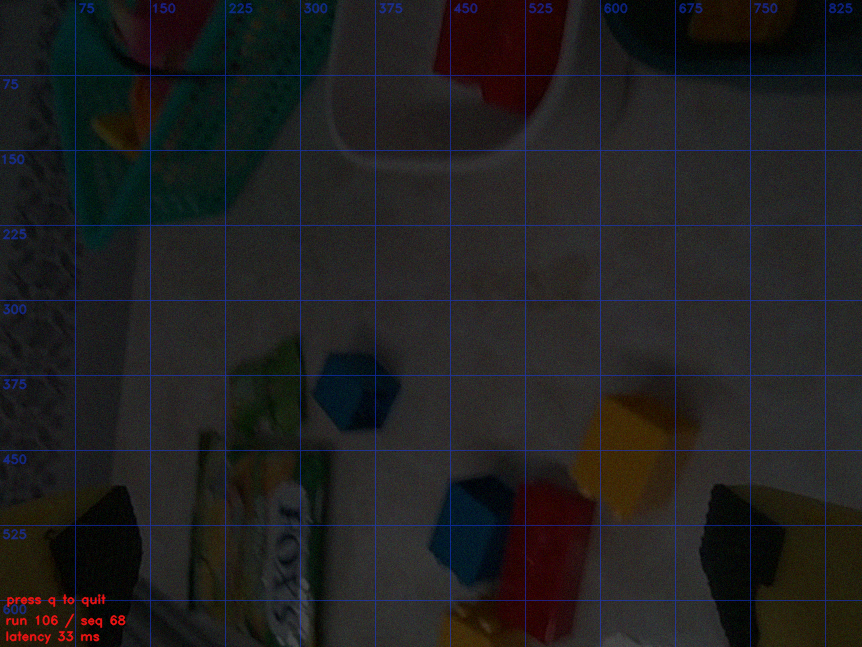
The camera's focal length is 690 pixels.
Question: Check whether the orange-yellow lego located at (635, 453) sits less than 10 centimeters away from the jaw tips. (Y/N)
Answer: N

